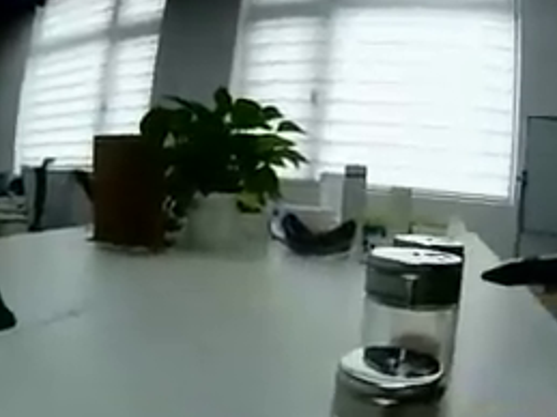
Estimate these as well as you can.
<question>What's the camera depth reading for pixel column 287, row 69 (cm)?</question>
<answer>approx. 278 cm</answer>
<question>What's the camera depth reading for pixel column 259, row 31 (cm)?</question>
<answer>approx. 287 cm</answer>
<question>What's the camera depth reading for pixel column 364, row 102 (cm)?</question>
<answer>approx. 258 cm</answer>
<question>What's the camera depth reading for pixel column 345, row 188 (cm)?</question>
<answer>approx. 126 cm</answer>
<question>What's the camera depth reading for pixel column 482, row 1 (cm)?</question>
<answer>approx. 227 cm</answer>
<question>What's the camera depth reading for pixel column 386, row 108 (cm)?</question>
<answer>approx. 253 cm</answer>
<question>Work out how far pixel column 9, row 54 is from the camera's viewpoint. In cm, please.</question>
<answer>approx. 391 cm</answer>
